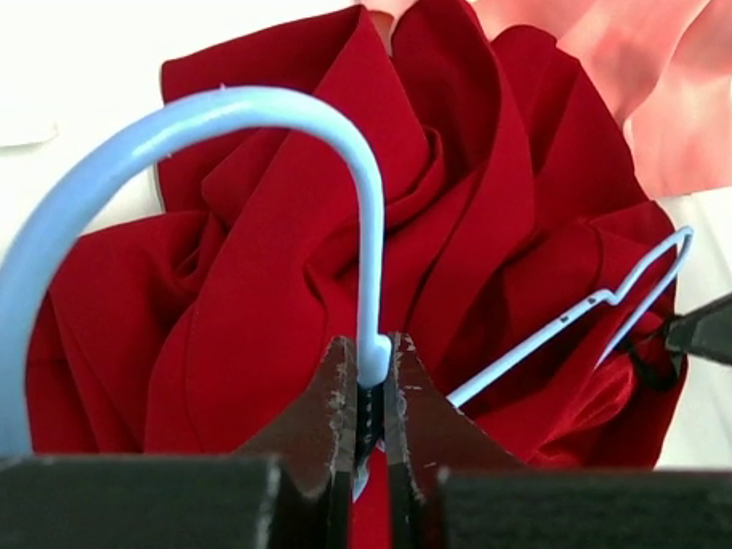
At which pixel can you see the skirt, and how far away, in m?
(279, 210), 0.246 m

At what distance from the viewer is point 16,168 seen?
26.6cm

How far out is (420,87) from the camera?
1.102 feet

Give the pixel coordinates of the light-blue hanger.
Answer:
(183, 122)

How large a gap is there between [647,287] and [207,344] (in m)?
0.206

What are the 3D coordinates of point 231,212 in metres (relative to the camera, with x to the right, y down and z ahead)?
(-0.056, -0.026, 0.261)

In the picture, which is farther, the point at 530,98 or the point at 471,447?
the point at 530,98

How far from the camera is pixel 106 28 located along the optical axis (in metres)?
0.302

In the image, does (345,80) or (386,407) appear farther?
(345,80)

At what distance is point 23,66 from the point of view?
271 mm

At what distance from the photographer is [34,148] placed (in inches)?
10.70

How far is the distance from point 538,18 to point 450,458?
38.4 centimetres

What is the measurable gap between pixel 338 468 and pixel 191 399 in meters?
0.164

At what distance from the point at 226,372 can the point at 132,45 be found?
17.7cm

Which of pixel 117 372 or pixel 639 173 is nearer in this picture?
pixel 117 372

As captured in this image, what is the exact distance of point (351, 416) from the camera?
96 mm

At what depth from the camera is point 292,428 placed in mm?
91

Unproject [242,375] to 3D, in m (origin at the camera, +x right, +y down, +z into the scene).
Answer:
(-0.046, 0.037, 0.232)

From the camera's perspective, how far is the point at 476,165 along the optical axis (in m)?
0.293
